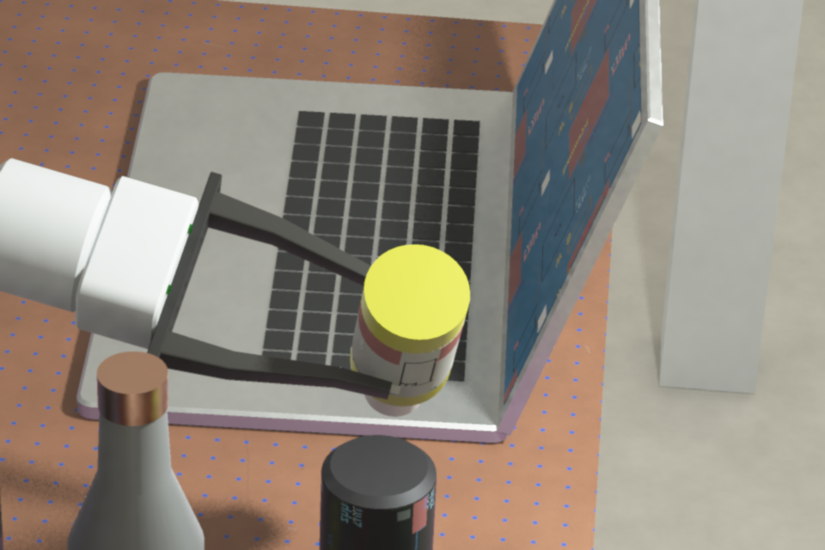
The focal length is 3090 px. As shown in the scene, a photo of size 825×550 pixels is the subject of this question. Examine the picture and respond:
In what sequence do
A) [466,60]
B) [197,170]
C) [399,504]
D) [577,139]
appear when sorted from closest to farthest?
[399,504], [577,139], [197,170], [466,60]

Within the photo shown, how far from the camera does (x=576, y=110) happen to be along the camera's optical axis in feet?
5.586

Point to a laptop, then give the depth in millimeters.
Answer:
[393, 186], 1823 millimeters

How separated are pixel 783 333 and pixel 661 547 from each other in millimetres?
370

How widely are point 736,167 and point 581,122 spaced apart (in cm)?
121.0

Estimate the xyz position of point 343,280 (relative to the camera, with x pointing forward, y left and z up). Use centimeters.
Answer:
(174.3, 3.9, -0.3)

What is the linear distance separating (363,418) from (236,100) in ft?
1.066

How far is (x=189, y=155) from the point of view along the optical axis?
72.62 inches

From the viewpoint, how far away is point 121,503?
4.344 feet

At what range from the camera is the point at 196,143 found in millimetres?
1855

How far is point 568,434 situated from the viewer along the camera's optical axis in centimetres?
165.6

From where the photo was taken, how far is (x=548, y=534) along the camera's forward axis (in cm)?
158.7

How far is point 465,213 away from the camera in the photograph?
180.2cm

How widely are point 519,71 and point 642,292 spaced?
1.218 meters

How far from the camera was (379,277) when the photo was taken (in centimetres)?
142.4

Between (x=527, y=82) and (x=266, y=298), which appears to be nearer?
(x=266, y=298)

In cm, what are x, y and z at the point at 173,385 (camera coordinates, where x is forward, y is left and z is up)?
(165.9, 12.9, -5.9)

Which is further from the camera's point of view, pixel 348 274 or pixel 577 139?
pixel 577 139
